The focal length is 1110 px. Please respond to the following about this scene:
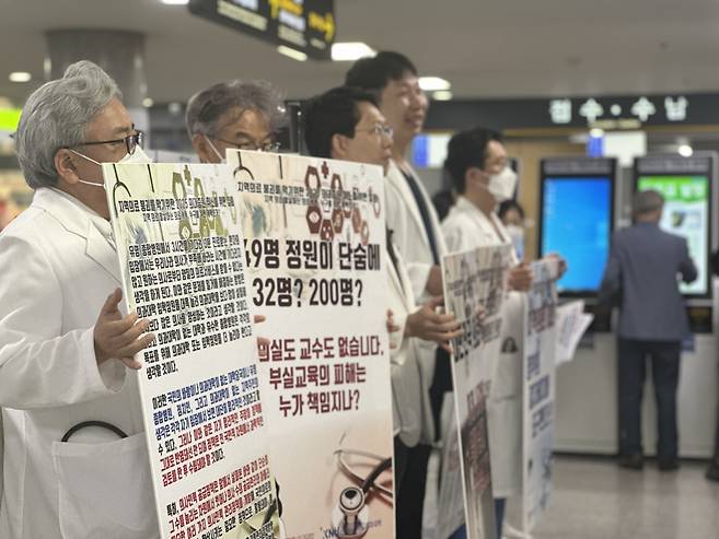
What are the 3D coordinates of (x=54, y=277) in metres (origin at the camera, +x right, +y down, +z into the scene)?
(-0.58, 0.01, 2.13)

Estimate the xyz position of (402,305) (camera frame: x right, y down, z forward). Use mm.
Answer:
(128, 109, 3348)

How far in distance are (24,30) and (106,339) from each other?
7620 mm

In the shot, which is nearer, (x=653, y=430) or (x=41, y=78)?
(x=653, y=430)

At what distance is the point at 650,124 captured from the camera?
542 inches

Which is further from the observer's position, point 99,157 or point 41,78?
point 41,78

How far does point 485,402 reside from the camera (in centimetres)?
370

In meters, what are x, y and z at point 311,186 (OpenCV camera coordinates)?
(-0.12, -0.21, 2.75)

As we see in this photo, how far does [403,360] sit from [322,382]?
68 cm

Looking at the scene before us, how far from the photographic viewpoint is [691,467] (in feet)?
23.1

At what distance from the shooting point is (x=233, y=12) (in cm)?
562

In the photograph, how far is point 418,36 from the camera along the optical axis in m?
9.23

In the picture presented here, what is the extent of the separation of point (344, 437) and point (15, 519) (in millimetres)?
869

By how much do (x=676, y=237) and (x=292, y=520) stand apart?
16.0 feet

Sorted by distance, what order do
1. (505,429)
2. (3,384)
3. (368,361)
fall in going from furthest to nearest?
(505,429) > (368,361) > (3,384)

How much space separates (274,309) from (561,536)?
10.3 ft

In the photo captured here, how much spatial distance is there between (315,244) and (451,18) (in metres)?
6.01

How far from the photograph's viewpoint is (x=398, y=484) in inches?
143

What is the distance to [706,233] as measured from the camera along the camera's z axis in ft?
24.4

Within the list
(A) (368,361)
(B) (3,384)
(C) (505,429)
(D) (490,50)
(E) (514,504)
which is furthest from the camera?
(D) (490,50)

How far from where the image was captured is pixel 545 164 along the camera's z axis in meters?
7.65

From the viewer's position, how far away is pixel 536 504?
4.49m

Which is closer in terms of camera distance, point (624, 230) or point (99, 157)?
point (99, 157)
